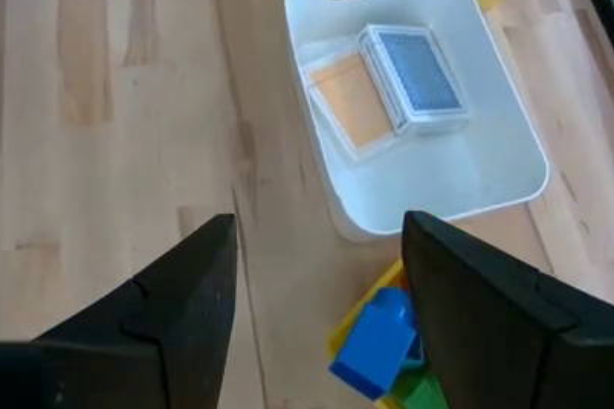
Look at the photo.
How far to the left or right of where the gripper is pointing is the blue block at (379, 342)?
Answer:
From here, 4.2 centimetres right.
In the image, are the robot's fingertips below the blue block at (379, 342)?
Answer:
No.
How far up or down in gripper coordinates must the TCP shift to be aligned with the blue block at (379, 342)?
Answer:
Go 13.5 centimetres down.
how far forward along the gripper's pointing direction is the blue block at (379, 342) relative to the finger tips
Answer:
About 12.2 centimetres along the axis.
